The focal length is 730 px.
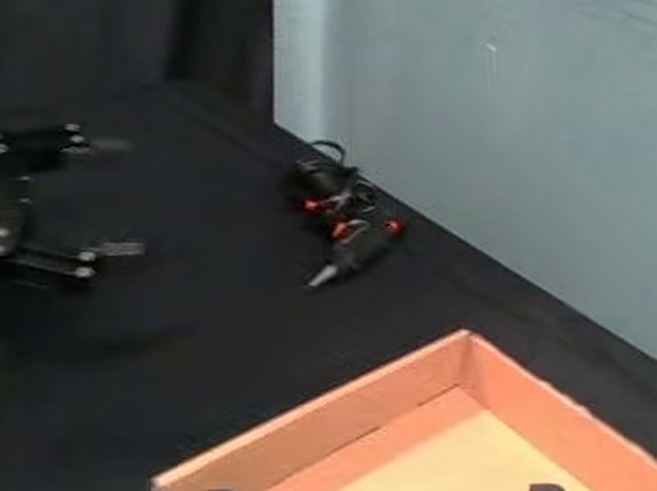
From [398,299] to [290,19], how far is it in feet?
2.335

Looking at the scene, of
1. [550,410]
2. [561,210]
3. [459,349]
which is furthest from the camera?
[561,210]

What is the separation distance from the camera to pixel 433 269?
558 millimetres

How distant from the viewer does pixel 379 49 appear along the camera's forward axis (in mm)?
1043

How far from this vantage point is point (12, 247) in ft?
1.137

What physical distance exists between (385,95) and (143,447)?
2.531 ft

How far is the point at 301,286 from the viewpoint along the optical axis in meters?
0.523

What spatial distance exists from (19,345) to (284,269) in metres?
0.190

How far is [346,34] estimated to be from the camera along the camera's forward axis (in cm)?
109.7

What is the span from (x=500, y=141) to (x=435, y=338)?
47.9 cm

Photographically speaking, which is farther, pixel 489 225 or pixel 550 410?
pixel 489 225

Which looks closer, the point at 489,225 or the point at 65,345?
the point at 65,345

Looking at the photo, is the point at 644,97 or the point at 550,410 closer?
the point at 550,410

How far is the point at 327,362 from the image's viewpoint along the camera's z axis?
17.93 inches

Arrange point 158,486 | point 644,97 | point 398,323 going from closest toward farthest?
point 158,486 → point 398,323 → point 644,97

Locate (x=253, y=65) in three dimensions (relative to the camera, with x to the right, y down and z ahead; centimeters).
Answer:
(-10.8, -25.9, 105.4)

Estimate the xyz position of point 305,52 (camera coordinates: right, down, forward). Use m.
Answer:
(-0.036, -0.302, 1.148)

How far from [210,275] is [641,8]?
50.2cm

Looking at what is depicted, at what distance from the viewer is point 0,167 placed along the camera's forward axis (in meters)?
0.376

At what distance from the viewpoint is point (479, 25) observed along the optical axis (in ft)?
2.894

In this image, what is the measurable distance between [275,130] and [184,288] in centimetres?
30.2

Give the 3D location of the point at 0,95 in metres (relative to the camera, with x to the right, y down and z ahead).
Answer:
(-0.383, -0.176, 0.851)

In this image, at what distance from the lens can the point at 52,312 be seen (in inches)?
18.57
